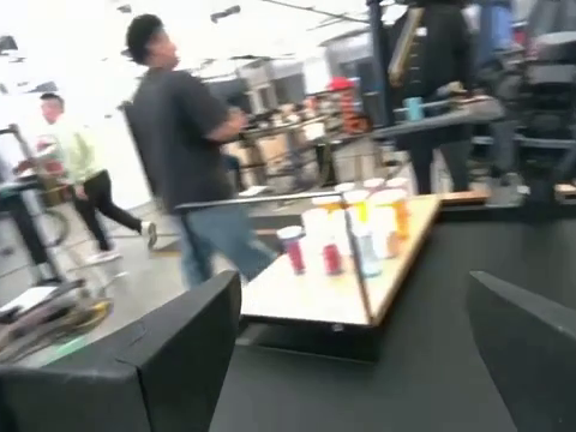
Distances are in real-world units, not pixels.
distance from point column 571, row 120 to point column 10, row 179? Roughly is fine. Say it as you would aloud.
Three hundred forty-two centimetres.
Let me know the depth of point column 441, row 281. Roughly is fine. Say it as you would aloud.
Fifty centimetres.
what's the real distance point column 519, row 229 to point column 306, row 357
Roughly is fine. Say it as you would aloud.
Forty centimetres.
What's the camera depth reading for point column 196, row 406? Roughly is fine. Say it as you would aloud.
Eight centimetres.
whats closer to the camera point column 306, row 357 or point column 10, row 179
Point column 306, row 357.
Need depth of point column 519, row 229 from the camera. Roughly is fine. Say it as you would aloud.
Fifty-eight centimetres.
Is it point column 571, row 120 or point column 418, row 151 that's closer to the camera?
Point column 571, row 120.
